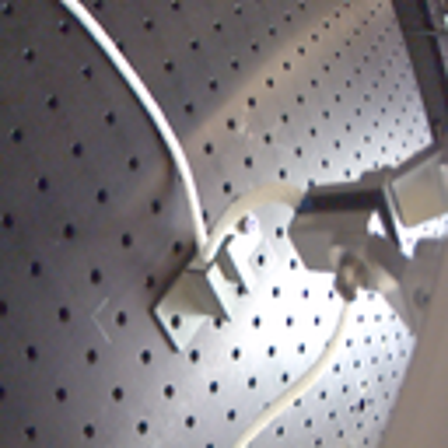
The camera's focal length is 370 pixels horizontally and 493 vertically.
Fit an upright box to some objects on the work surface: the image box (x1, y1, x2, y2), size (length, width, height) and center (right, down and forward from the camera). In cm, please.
metal bracket: [154, 228, 276, 350], [10.0, 4.1, 2.9], [0.5, 2.5, 23.7] cm

